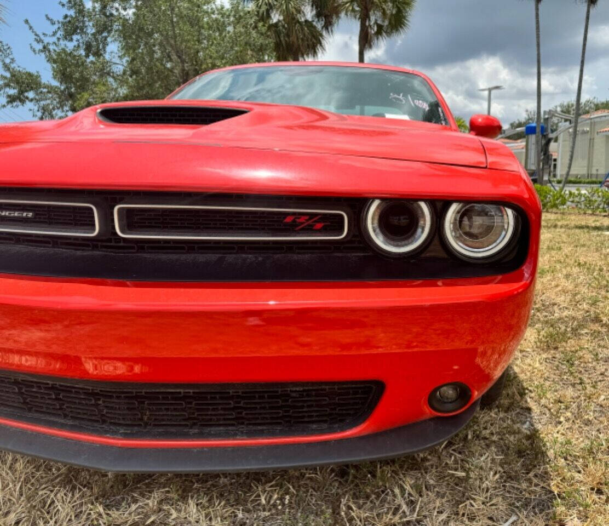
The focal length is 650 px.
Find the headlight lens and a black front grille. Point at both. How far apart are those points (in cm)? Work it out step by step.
Headlight lens: pixel (478, 229), depth ≈ 140.8 cm
Black front grille: pixel (230, 222), depth ≈ 138.9 cm
Gap across the image ≈ 53.2 cm
Depth gap = 140.8 − 138.9 = 1.9 cm
Total distance = √(gap across the image² + depth gap²) = √(53.2² + 1.9²) = 53.2 cm
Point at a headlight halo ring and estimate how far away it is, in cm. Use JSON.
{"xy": [481, 251], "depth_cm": 140.3}
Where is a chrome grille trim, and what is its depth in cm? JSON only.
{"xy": [229, 237], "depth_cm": 138.2}
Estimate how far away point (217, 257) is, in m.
1.409
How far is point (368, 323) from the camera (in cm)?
131.7
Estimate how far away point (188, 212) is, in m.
1.382
